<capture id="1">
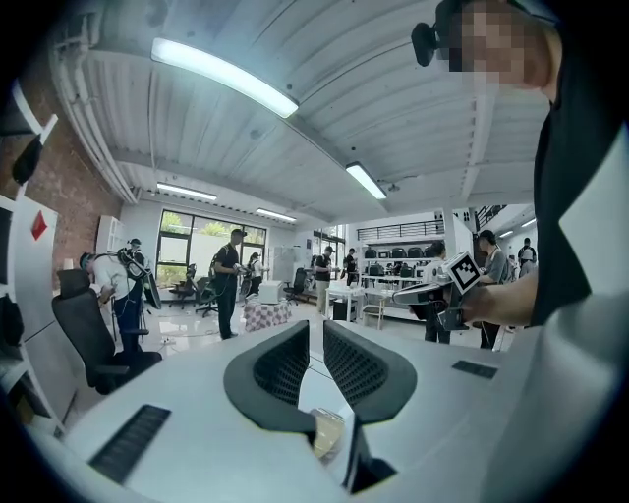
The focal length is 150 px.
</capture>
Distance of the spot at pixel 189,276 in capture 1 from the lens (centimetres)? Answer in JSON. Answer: {"value_cm": 284}
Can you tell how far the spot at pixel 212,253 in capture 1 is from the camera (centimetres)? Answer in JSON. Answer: {"value_cm": 437}
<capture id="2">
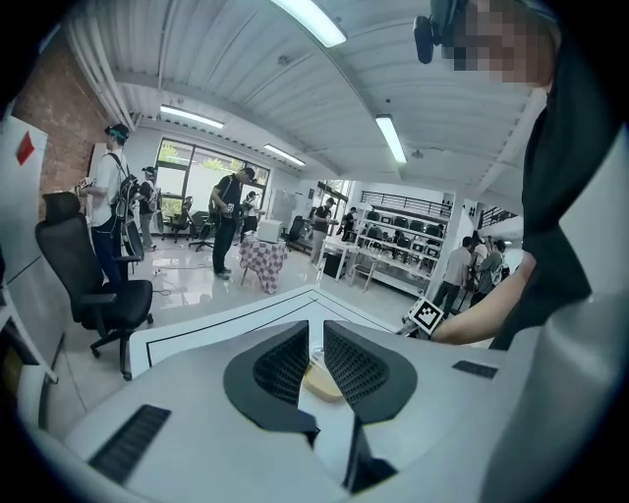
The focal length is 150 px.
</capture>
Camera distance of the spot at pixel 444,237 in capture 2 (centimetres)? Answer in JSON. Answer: {"value_cm": 290}
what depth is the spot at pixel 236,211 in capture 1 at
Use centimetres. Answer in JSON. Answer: {"value_cm": 469}
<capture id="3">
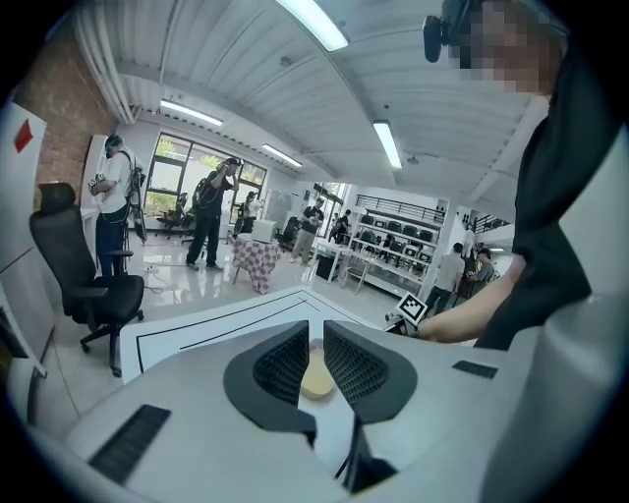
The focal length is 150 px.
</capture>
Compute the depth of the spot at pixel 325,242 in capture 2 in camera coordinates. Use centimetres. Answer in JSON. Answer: {"value_cm": 332}
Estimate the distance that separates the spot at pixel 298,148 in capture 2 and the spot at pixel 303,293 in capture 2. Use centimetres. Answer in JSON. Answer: {"value_cm": 364}
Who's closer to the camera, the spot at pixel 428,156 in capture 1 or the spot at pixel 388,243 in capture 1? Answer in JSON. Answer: {"value": "spot at pixel 428,156 in capture 1"}
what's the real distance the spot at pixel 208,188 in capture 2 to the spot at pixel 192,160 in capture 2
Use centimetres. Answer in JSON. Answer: {"value_cm": 97}
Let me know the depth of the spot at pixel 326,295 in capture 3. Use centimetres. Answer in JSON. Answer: {"value_cm": 276}
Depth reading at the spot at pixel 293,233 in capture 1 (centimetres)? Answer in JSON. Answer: {"value_cm": 609}
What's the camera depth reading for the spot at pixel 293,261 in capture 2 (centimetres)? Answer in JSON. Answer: {"value_cm": 395}
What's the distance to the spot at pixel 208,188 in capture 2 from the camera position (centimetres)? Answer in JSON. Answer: {"value_cm": 385}
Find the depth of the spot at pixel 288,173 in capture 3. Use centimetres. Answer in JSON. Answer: {"value_cm": 529}
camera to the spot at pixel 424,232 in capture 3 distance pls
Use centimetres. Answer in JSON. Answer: {"value_cm": 301}
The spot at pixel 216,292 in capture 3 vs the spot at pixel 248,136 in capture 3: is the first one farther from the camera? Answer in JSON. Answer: {"value": false}
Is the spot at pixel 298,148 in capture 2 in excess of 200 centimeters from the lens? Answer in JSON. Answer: {"value": true}
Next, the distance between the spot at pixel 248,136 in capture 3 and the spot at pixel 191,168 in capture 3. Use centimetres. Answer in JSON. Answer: {"value_cm": 193}
